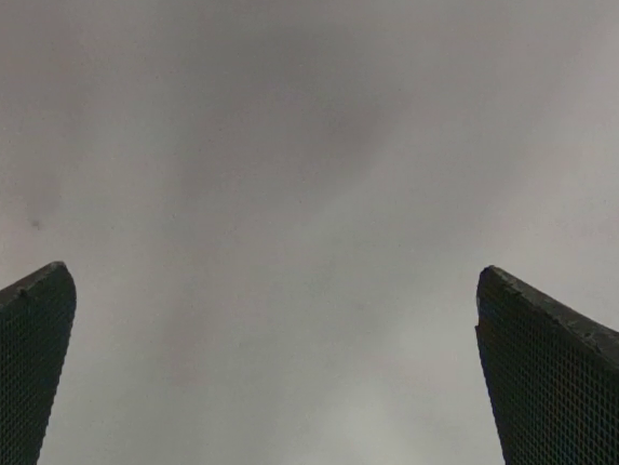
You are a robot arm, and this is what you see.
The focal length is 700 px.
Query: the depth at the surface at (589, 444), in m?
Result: 0.098 meters
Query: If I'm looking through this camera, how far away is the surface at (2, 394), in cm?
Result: 11.0 centimeters
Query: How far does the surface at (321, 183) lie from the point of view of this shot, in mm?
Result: 185 millimeters
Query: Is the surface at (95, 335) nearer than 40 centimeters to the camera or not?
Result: yes
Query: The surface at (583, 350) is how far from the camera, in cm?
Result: 10.0 centimeters
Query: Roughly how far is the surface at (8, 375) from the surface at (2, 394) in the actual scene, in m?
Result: 0.003 meters
